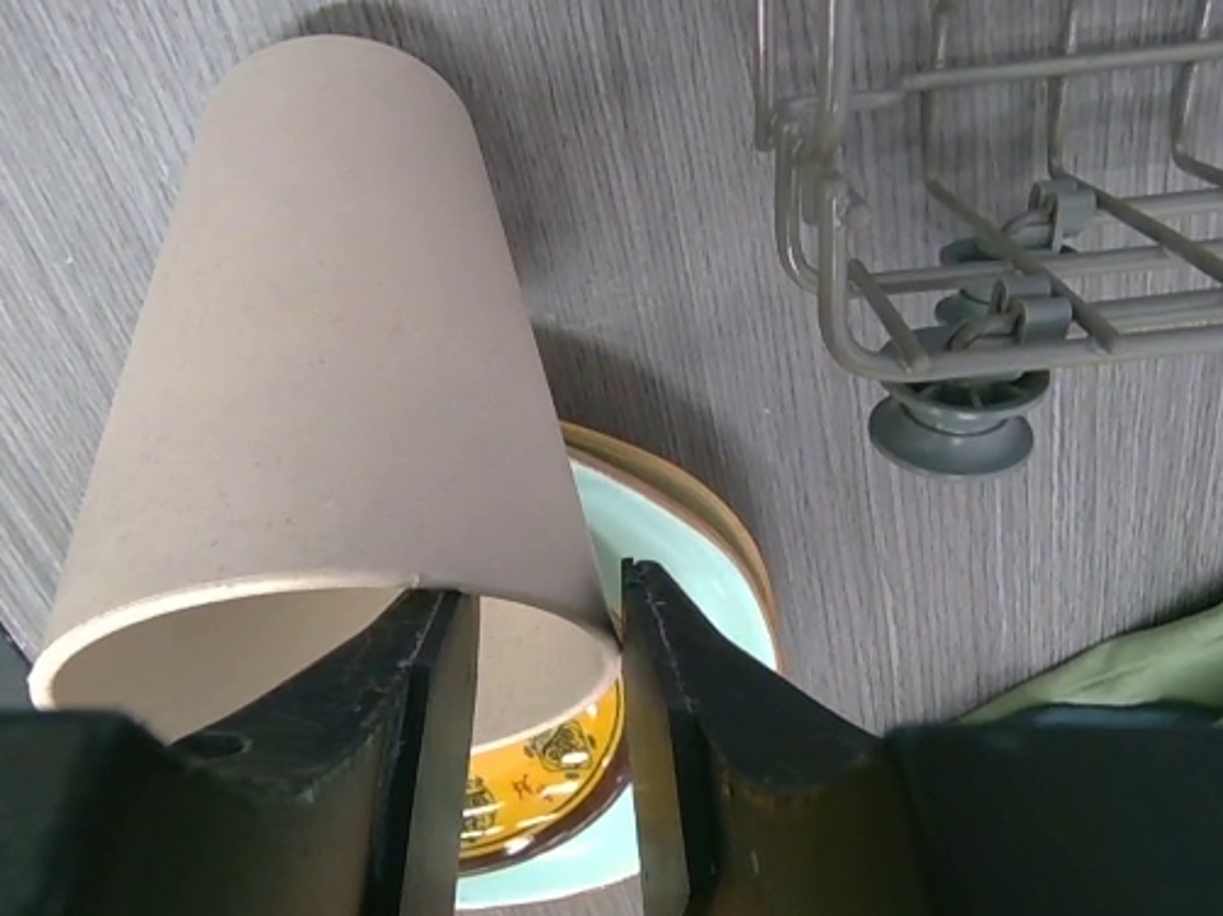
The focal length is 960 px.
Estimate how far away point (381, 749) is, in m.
0.073
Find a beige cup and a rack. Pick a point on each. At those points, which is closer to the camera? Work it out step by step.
Beige cup: at (332, 437), depth ≈ 12.2 cm
Rack: at (1019, 315), depth ≈ 15.9 cm
Compare the depths: 12.2 < 15.9
Closer: beige cup
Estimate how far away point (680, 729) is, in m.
0.078
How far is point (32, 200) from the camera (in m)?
0.232
